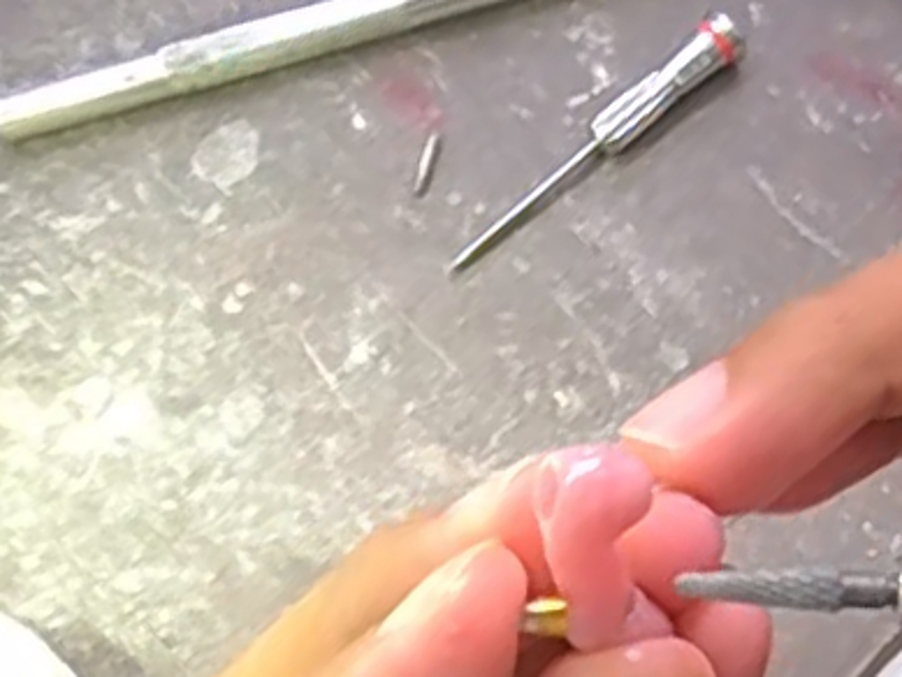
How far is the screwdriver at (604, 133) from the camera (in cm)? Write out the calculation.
Edges: (452, 274), (737, 28)
Real size parallel to the image plane ≈ 6.0 cm
Size in the image = √((737 − 452)² + (274 − 28)²) = 376 px
Focal length ≈ 1300 px
Distance = focal length × real size / size in the image = 1300 × 6.0 / 376 = 20.7 cm
